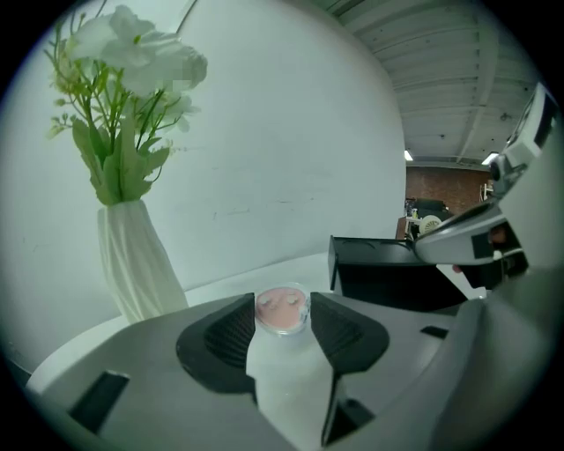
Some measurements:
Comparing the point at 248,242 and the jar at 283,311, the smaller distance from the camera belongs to the jar at 283,311.
